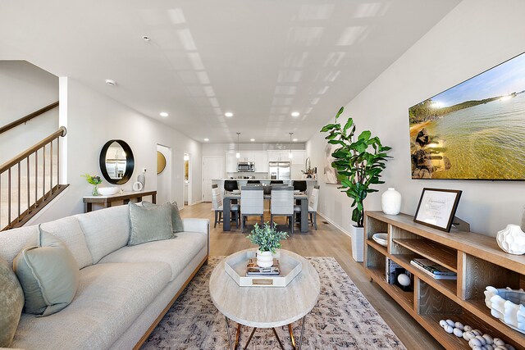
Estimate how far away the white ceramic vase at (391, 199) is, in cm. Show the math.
Edges: (391, 187), (391, 215)
Actual size ≈ 29.1 cm
Size in the image = 215 − 187 = 28 px
Focal length ≈ 220 px
Distance = focal length × actual size / size in the image = 220 × 29.1 / 28 = 228.6 cm
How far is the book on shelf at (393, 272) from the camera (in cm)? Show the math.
Edges: (390, 259), (390, 284)
Actual size ≈ 24.3 cm
Size in the image = 284 − 259 = 25 px
Distance = focal length × actual size / size in the image = 220 × 24.3 / 25 = 213.8 cm
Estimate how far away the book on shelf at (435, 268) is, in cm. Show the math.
Edges: (411, 259), (454, 279)
Actual size ≈ 35.2 cm
Size in the image = √((454 − 411)² + (279 − 259)²) = 47 px
Distance = focal length × actual size / size in the image = 220 × 35.2 / 47 = 164.8 cm
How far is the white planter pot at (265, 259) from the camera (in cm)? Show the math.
Edges: (264, 251), (264, 267)
Actual size ≈ 12.8 cm
Size in the image = 267 − 251 = 16 px
Distance = focal length × actual size / size in the image = 220 × 12.8 / 16 = 176.0 cm
